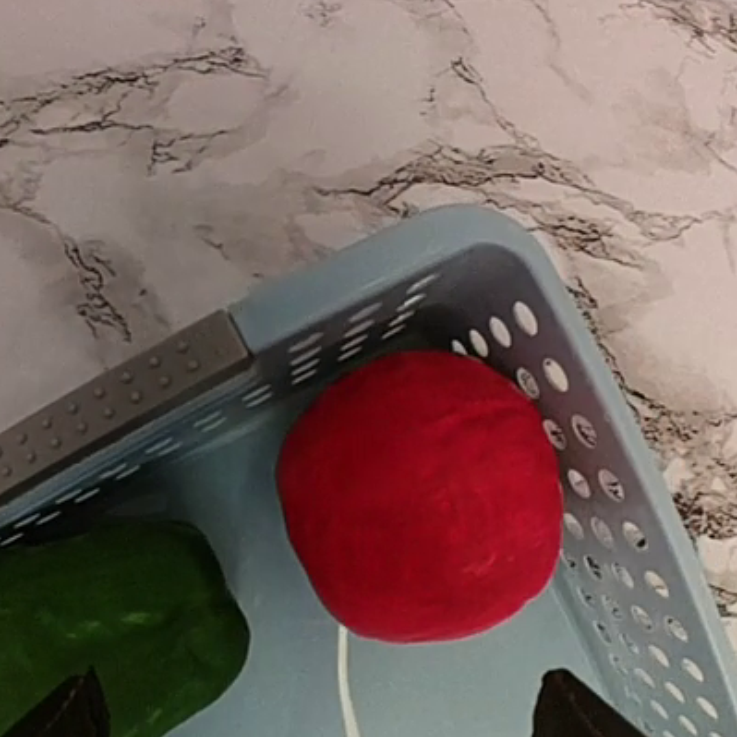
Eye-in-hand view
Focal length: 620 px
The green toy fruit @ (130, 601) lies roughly 0.069 m from the fingertips.
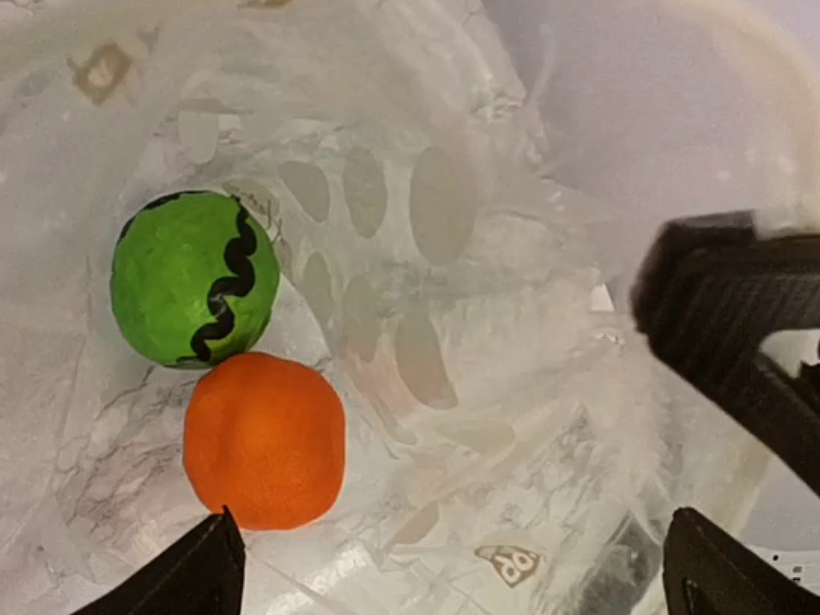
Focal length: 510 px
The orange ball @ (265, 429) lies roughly 0.107 m from the fingertips.
